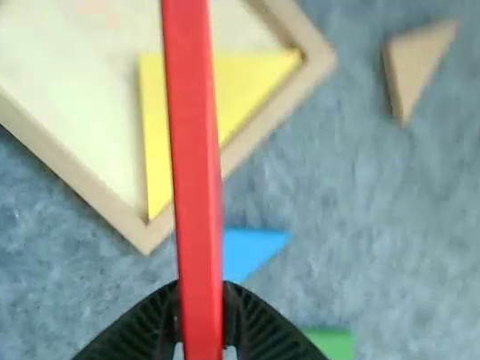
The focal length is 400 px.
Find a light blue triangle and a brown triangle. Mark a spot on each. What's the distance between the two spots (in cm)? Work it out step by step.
Light blue triangle: at (248, 250), depth ≈ 18.8 cm
Brown triangle: at (416, 60), depth ≈ 18.1 cm
Gap across the image ≈ 11.4 cm
Depth gap = 18.8 − 18.1 = 0.7 cm
Distance = √(gap across the image² + depth gap²) = √(11.4² + 0.7²) = 11.4 cm
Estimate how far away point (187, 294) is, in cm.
9.8
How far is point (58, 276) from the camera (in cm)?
18.7
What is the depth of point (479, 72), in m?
0.194
